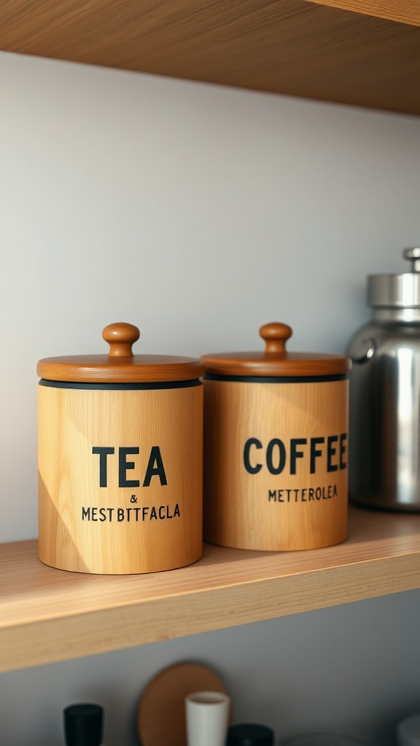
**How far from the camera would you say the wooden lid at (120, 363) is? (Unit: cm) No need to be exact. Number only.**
81

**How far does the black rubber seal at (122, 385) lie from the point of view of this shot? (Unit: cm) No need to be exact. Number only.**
80

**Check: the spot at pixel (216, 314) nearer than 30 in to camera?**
No.

